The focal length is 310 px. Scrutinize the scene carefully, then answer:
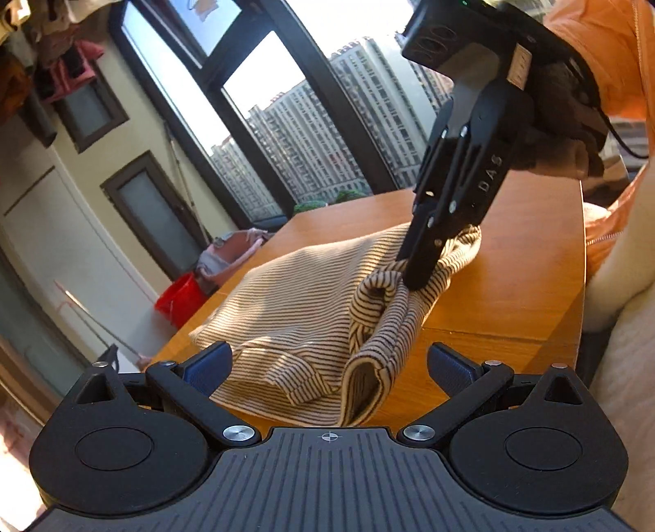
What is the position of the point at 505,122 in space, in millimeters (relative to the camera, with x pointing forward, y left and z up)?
(128, -94, 79)

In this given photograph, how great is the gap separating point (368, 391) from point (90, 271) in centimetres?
205.5

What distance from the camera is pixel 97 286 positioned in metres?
1.55

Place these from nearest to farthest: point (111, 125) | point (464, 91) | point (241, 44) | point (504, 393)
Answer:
point (504, 393), point (464, 91), point (241, 44), point (111, 125)

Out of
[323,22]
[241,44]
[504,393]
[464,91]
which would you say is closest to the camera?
[504,393]

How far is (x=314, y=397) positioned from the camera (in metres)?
0.20

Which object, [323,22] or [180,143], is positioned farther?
[180,143]

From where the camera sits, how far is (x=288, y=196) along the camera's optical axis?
163.8cm

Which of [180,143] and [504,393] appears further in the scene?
[180,143]

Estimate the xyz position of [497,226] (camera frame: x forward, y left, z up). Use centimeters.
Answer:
(27.3, -17.1, 4.6)

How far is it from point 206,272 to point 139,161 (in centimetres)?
95.5

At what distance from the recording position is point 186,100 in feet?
5.43

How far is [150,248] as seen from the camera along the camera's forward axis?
71.91 inches

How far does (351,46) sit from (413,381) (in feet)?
3.44

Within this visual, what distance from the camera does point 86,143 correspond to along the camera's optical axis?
1448mm

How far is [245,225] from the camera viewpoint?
2198 mm

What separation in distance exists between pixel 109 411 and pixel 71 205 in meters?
2.14

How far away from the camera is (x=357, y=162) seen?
107.4cm

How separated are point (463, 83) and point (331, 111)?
92.0cm

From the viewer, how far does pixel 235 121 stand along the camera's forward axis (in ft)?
4.65

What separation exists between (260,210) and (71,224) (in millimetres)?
1328

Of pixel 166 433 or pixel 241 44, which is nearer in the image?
pixel 166 433

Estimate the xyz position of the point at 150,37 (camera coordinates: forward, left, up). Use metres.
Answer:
(1.317, 1.175, 1.558)
